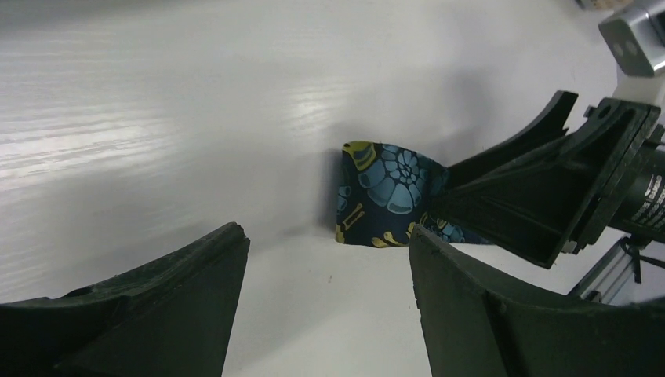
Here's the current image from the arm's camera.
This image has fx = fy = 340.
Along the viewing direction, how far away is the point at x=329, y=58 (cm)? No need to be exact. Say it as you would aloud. Twenty-three centimetres
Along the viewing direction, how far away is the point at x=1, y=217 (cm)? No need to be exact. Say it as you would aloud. Fourteen centimetres
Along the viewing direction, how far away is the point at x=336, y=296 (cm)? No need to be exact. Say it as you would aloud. Twenty-four centimetres
